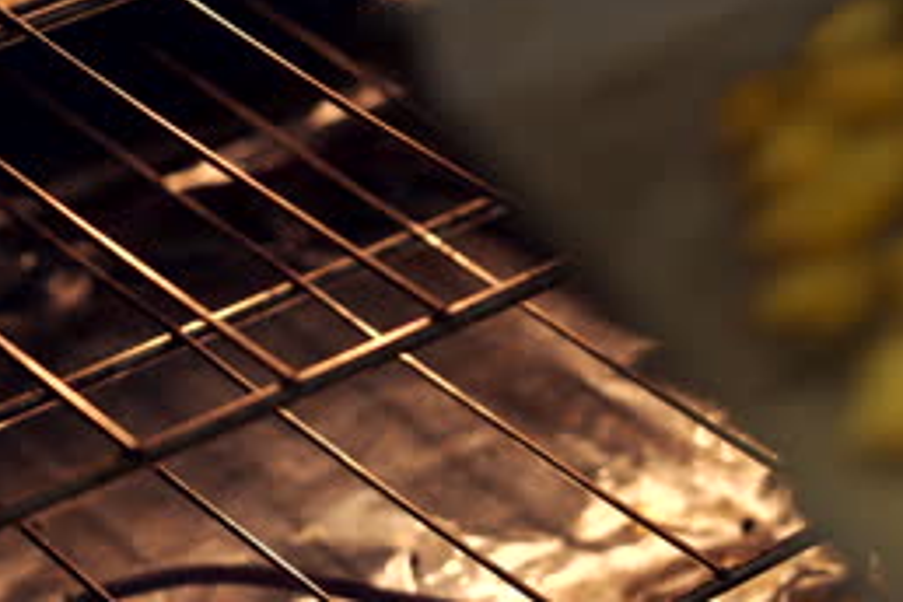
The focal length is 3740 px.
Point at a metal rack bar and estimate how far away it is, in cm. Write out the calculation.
Location: (355, 316)
Edges: (33, 92), (719, 568)
Size in the image = √((719 − 33)² + (568 − 92)²) = 835 px
Real size ≈ 24.0 cm
Depth = focal length × real size / size in the image = 3740 × 24.0 / 835 = 107.5 cm
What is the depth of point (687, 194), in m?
0.906
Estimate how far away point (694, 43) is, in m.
0.920
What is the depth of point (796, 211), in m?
0.878
